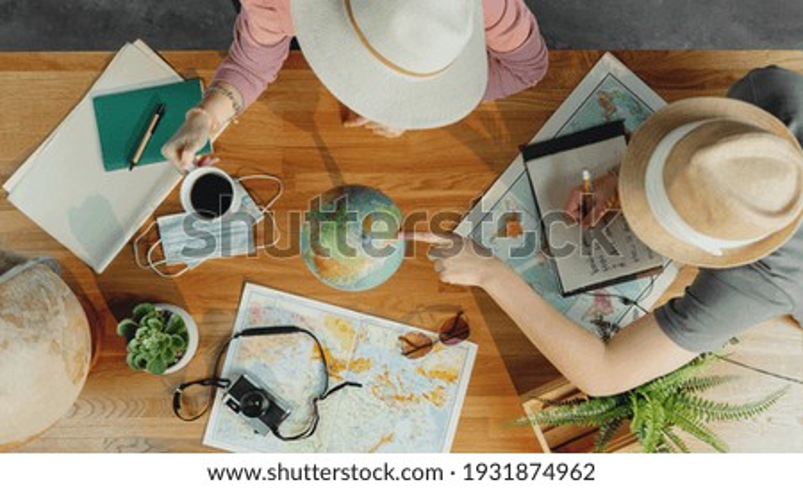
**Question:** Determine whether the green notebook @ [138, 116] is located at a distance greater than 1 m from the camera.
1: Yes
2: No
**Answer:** 1: Yes

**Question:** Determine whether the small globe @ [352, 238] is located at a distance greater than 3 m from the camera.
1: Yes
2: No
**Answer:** 2: No

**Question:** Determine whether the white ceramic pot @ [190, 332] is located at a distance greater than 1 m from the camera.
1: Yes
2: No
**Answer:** 1: Yes

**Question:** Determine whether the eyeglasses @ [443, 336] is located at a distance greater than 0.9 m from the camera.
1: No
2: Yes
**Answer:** 2: Yes

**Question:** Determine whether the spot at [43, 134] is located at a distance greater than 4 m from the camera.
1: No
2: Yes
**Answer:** 1: No

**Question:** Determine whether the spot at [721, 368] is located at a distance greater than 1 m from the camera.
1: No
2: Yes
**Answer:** 2: Yes

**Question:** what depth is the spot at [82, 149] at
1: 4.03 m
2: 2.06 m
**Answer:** 2: 2.06 m

